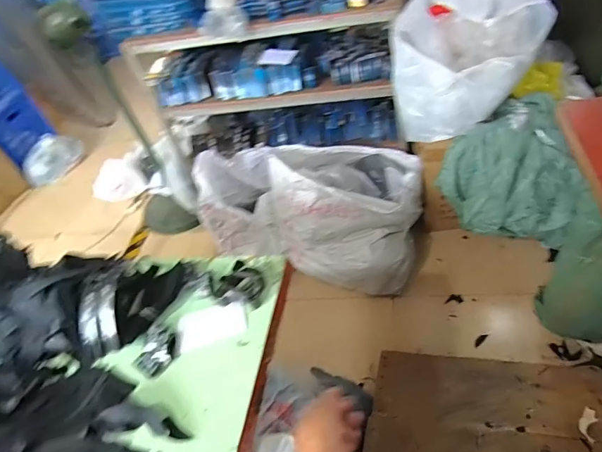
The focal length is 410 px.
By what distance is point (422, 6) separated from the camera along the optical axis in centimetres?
123.4

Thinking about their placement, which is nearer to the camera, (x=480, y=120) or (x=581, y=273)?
(x=581, y=273)

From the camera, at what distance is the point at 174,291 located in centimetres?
105.4

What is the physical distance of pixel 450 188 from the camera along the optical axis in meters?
1.62

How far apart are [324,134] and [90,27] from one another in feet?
3.39

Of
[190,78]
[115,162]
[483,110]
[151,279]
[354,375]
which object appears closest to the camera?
[151,279]

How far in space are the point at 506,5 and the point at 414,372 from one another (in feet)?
4.17

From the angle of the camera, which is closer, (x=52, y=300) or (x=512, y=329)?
(x=52, y=300)

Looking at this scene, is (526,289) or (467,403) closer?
(467,403)

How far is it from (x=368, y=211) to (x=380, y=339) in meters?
0.55

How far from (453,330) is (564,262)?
1.732 feet

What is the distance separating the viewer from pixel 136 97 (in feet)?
6.89

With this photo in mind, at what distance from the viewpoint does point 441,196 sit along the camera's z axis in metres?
1.81

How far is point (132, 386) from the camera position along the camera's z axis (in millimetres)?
921

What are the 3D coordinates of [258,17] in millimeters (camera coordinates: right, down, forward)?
(-144, -763, 1559)

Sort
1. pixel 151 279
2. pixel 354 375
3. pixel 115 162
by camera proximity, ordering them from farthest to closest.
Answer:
pixel 115 162, pixel 354 375, pixel 151 279

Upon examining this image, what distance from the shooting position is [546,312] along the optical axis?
1.47 meters

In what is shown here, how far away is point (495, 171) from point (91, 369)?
1444 mm

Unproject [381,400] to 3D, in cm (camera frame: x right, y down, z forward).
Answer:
(28.1, 59.4, 134.9)

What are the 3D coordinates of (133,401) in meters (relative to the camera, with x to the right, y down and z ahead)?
(-0.338, 0.364, 0.888)

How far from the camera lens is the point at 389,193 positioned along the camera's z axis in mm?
1752

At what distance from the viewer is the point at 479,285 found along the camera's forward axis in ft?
6.13

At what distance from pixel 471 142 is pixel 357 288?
781 mm
